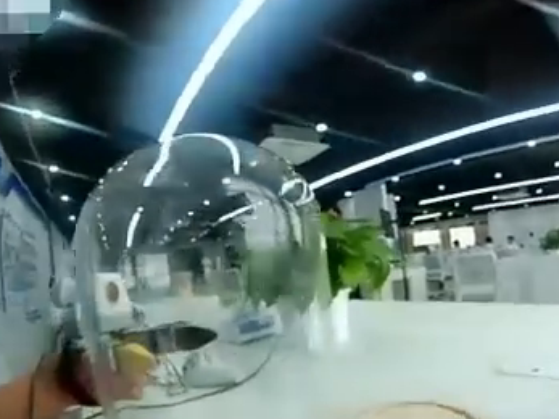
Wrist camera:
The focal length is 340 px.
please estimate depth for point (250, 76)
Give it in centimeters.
319.4 centimeters.

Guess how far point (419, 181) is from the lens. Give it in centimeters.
497.9 centimeters.

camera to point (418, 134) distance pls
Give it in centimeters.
416.1 centimeters.

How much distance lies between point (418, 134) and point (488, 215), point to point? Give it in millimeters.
1816 millimeters.

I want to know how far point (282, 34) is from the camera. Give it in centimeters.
266.1 centimeters.

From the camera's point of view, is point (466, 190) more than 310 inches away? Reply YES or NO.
NO.

